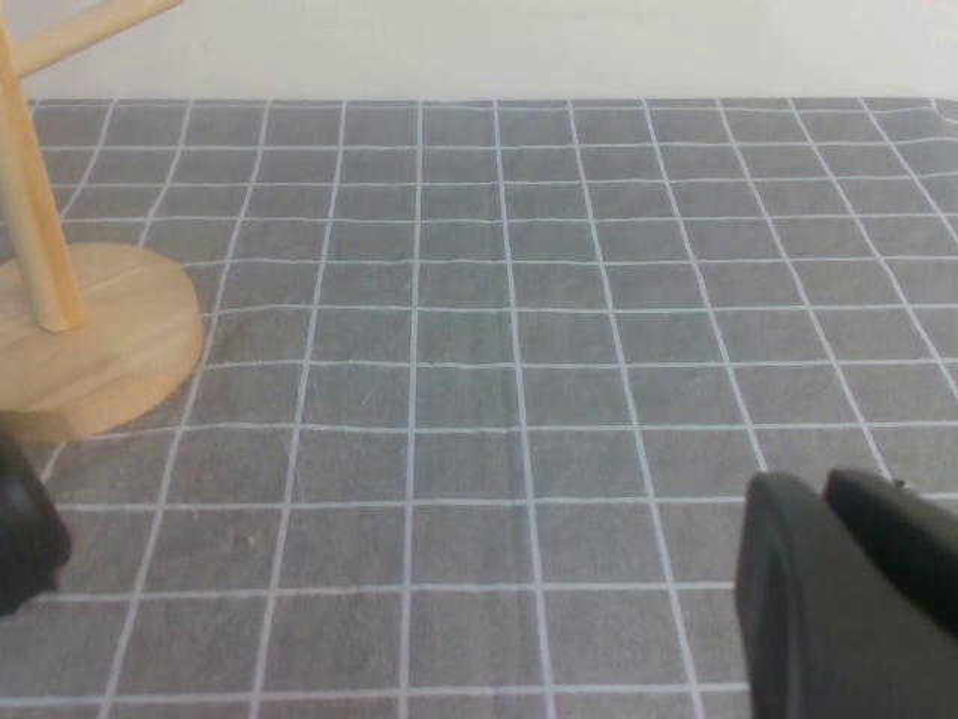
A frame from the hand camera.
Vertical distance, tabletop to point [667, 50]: 0.03 meters
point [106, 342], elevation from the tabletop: 0.02 meters
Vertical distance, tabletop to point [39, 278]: 0.05 meters
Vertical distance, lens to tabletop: 0.29 meters
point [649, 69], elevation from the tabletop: 0.02 meters
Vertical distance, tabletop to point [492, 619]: 0.00 meters
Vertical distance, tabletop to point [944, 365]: 0.00 meters
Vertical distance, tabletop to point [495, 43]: 0.04 meters
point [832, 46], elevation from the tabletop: 0.03 meters
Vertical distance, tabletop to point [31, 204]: 0.09 meters
